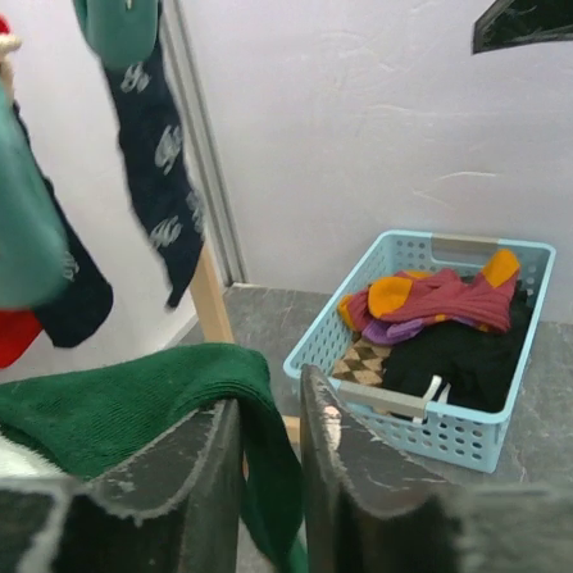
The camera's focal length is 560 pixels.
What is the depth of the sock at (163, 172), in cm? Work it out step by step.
Real span ≈ 3.6 cm
Edges: (127, 182), (184, 167)
Apparent span = √((184 - 127)² + (182 - 167)²) = 59 px
Distance from the camera = focal length × real span / apparent span = 560 × 3.6 / 59 = 34.2 cm
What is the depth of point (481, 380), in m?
0.513
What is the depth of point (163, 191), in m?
0.341
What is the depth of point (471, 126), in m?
0.608
